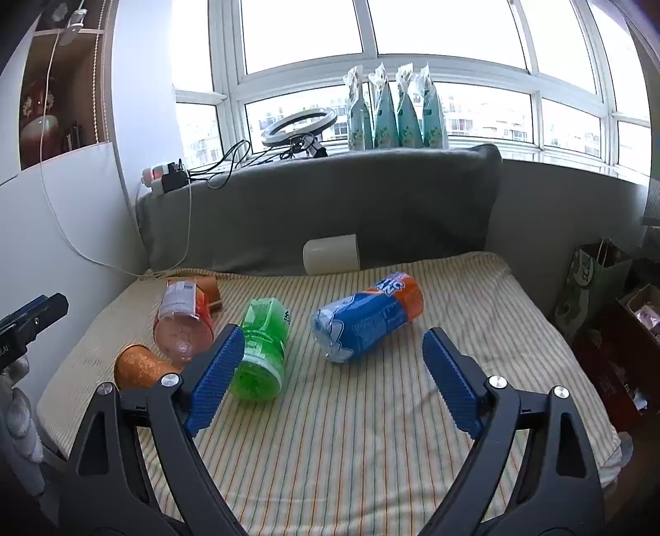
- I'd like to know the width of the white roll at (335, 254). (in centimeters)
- 6 centimeters
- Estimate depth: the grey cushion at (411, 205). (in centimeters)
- 44 centimeters
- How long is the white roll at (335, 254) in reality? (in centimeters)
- 10 centimeters
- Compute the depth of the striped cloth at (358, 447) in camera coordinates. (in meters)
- 0.18 meters
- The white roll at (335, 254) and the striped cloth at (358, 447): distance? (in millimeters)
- 320 millimeters
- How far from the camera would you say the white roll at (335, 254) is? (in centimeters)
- 44 centimeters
